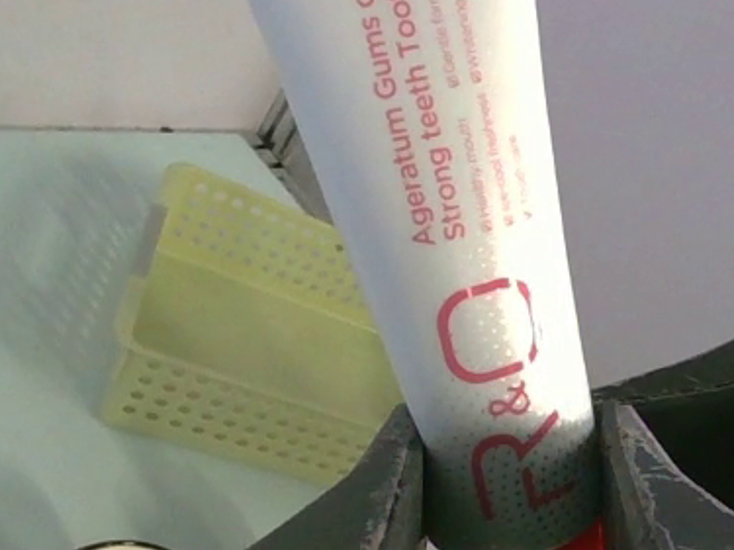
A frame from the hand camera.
**Can you measure the point at <126, 110> to the point at <286, 30>?
Options: 404 mm | 773 mm**
773 mm

**Is the point at <286, 30> at a shallower depth than the point at <126, 110>?
Options: No | Yes**
Yes

**Which is nearest the camera out of the point at <337, 318> and the point at <460, 190>?
Options: the point at <337, 318> | the point at <460, 190>**
the point at <460, 190>

